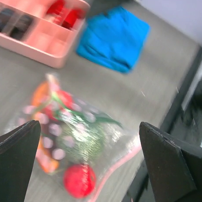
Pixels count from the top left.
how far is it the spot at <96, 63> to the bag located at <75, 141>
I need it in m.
0.298m

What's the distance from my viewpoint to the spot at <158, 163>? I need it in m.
0.108m

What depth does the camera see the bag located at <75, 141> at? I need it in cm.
37.4cm

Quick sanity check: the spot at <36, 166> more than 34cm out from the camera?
yes

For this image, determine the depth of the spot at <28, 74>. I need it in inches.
20.3in

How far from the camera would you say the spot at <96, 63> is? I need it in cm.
57.5cm

